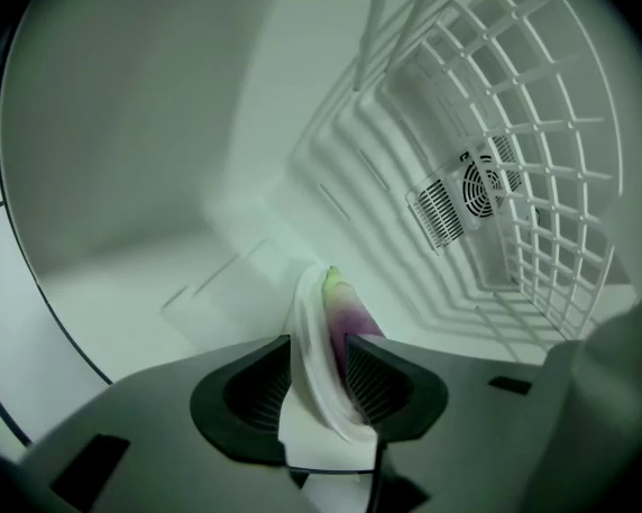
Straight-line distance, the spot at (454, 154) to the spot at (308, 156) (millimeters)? 174
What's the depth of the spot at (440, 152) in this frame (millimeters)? 156
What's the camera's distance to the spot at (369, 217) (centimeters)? 20
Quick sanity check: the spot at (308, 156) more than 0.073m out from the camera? yes
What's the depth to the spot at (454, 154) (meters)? 0.15
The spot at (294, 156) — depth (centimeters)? 17
